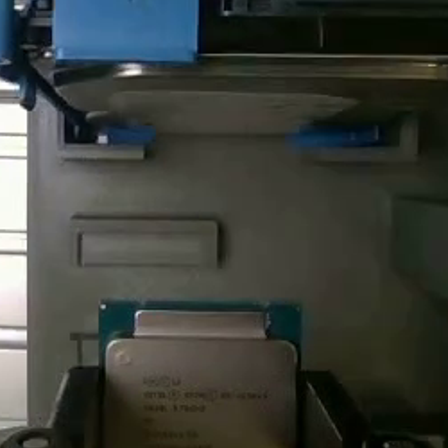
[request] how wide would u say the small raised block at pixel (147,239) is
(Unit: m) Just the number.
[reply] 0.020
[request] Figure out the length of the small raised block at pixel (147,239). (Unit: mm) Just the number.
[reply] 56
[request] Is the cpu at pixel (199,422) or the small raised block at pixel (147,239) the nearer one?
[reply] cpu
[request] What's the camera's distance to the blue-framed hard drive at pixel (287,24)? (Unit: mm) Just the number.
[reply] 129
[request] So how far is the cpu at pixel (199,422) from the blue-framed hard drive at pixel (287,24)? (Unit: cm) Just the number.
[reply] 8.1
